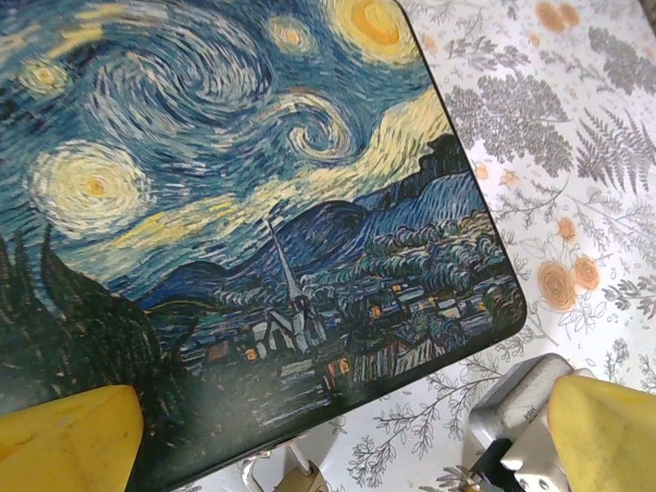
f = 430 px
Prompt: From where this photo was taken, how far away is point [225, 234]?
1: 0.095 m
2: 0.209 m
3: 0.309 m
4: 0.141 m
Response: 4: 0.141 m

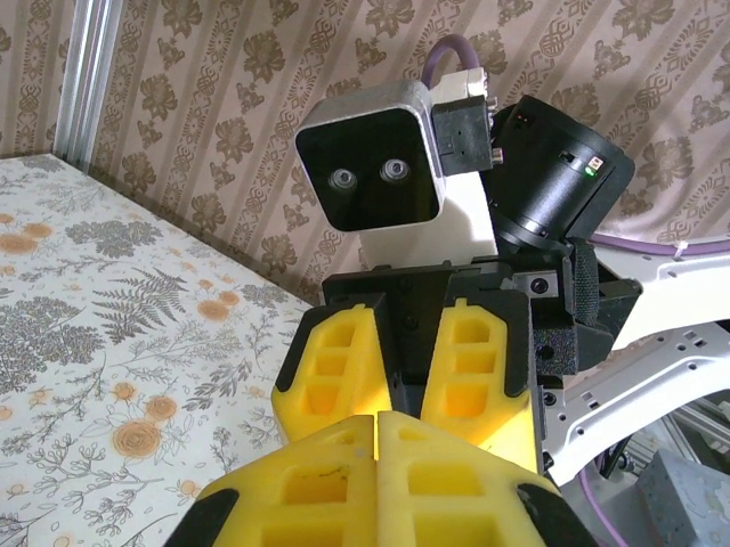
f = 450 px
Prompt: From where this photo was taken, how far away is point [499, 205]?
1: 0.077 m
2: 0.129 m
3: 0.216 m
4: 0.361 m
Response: 3: 0.216 m

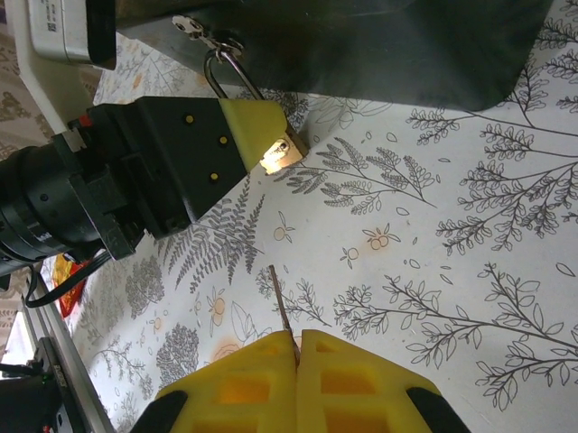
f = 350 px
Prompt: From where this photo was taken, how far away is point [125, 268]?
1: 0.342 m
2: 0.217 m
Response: 1: 0.342 m

